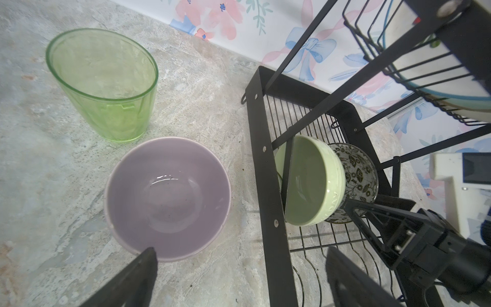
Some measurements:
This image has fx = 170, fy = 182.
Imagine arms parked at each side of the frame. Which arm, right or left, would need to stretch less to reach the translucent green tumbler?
Left
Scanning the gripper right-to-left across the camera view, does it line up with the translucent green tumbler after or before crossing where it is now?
After
